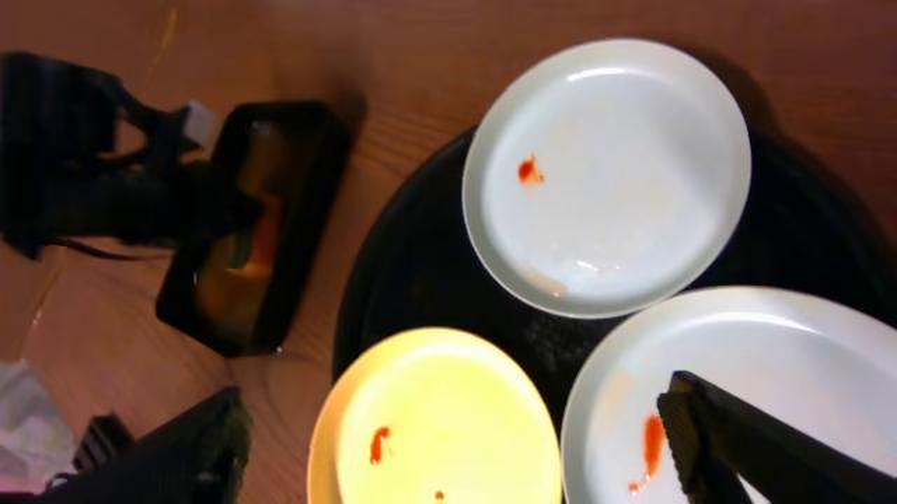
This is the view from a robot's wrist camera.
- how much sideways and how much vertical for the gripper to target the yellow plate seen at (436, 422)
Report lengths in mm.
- Adjust 7mm to the left and 180mm down.
